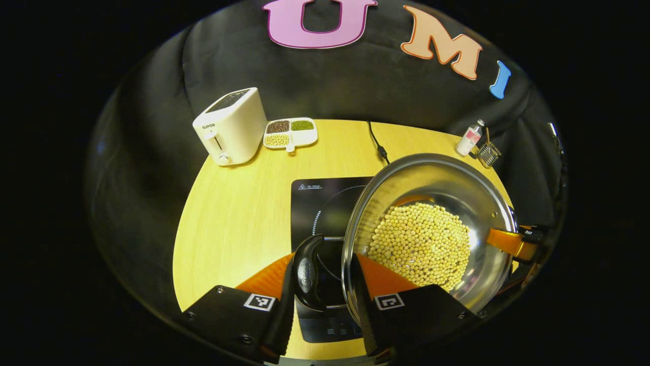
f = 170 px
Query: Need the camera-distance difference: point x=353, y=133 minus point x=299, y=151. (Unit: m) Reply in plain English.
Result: by 0.067 metres
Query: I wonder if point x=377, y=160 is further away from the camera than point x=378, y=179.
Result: yes
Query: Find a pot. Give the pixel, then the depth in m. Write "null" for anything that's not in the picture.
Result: x=431, y=229, 0.179 metres
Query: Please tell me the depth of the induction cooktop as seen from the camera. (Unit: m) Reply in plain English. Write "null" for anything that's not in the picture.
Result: It's roughly 0.258 metres from the lens.
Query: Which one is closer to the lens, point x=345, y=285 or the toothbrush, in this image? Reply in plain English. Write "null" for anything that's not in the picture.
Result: null
